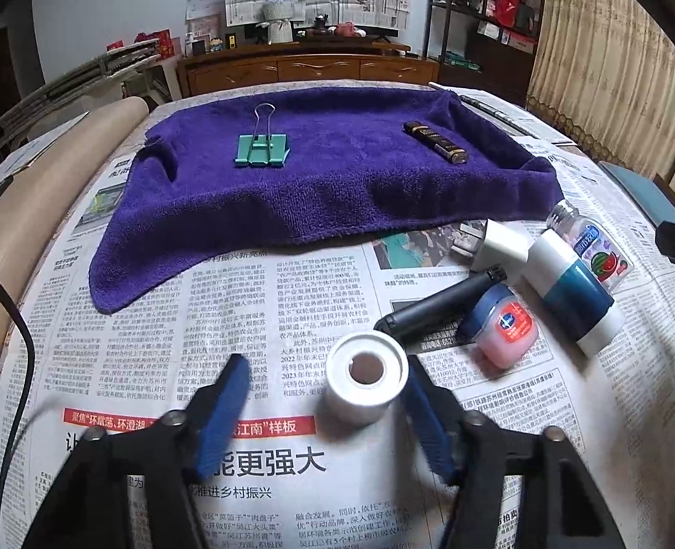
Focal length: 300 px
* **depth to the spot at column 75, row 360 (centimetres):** 11
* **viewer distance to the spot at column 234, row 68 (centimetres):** 151
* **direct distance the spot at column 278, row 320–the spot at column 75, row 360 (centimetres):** 12
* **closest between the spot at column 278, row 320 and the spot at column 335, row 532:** spot at column 335, row 532
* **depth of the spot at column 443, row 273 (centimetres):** 16
